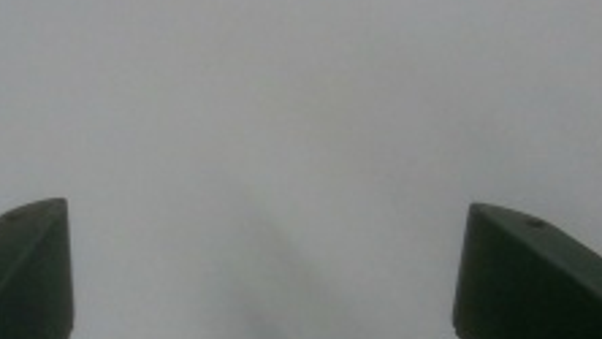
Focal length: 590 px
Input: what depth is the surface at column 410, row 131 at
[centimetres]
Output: The camera is 20.3 centimetres from the surface at column 410, row 131.
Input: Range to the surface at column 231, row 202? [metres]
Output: Estimated at 0.189 metres.
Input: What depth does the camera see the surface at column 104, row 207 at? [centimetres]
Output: Somewhere near 18.6 centimetres.
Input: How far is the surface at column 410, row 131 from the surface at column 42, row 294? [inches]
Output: Roughly 5.7 inches in a straight line.
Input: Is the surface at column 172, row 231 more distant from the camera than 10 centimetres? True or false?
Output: True
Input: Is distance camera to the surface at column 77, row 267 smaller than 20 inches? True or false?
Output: True
